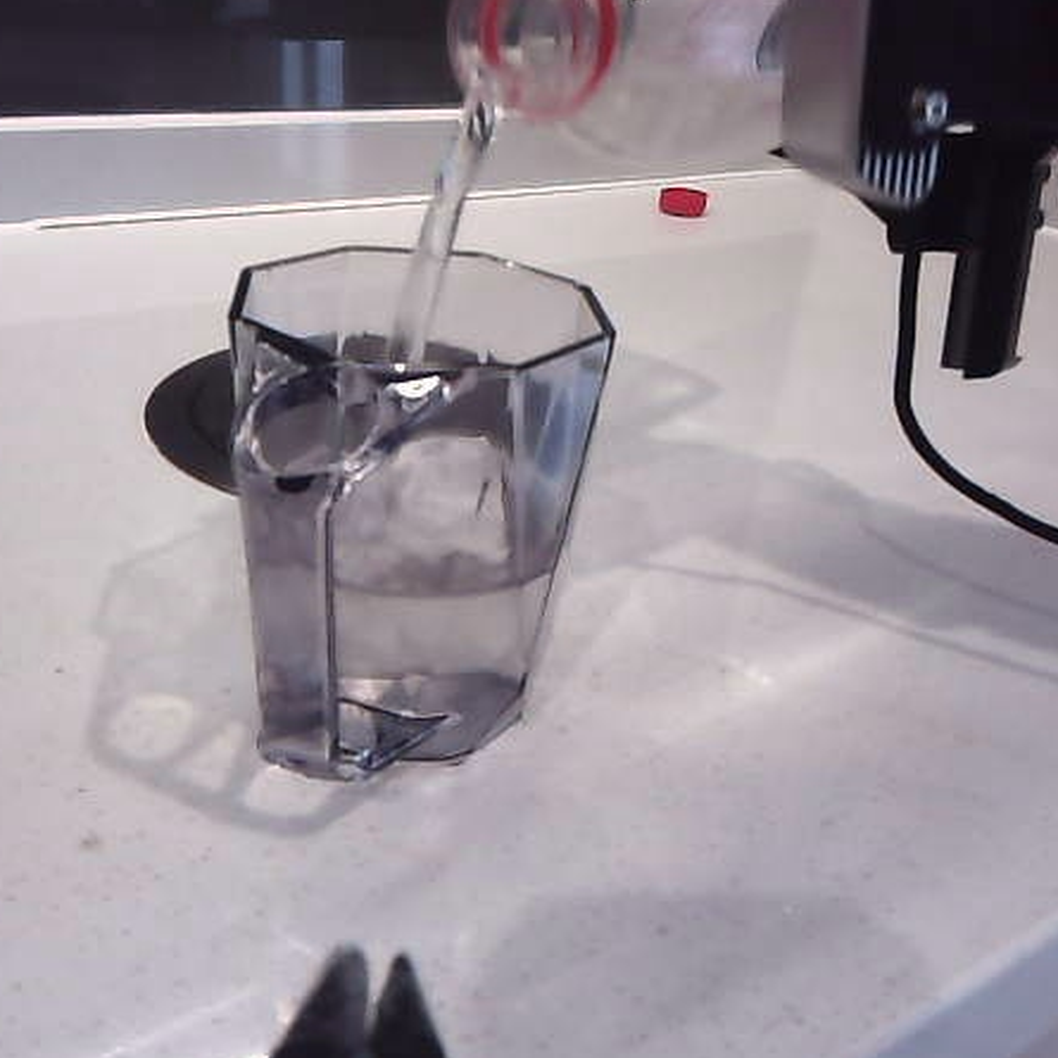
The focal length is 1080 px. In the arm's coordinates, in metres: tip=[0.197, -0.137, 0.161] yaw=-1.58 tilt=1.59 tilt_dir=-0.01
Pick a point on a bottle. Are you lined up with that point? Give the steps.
Bottle: pixel (645, 72)
Going straight down, the gripper lands: below the image
Error right in the image: about 0.040 m
Error up in the image: about 0.184 m
Image right, in the arm's axes = (cos(yaw), sin(yaw)) = (cos(-1.58), sin(-1.58)) = (-0.009, -1.000)
Image up, in the arm's axes = (-sin(yaw), cos(yaw)) = (1.000, -0.009)
Move = error right * image right + error up * image up = 0.040 * (-0.009, -1.000) + 0.184 * (1.000, -0.009) = (0.184, -0.042) m
New position = tip + move = (0.197, -0.137) + (0.184, -0.042) = (0.381, -0.179) m
Distance to move = sqrt(0.184^2 + (-0.042)^2) = 0.189 m
Lined up (within 0.02 m)? 0.189 >= 0.02, so no
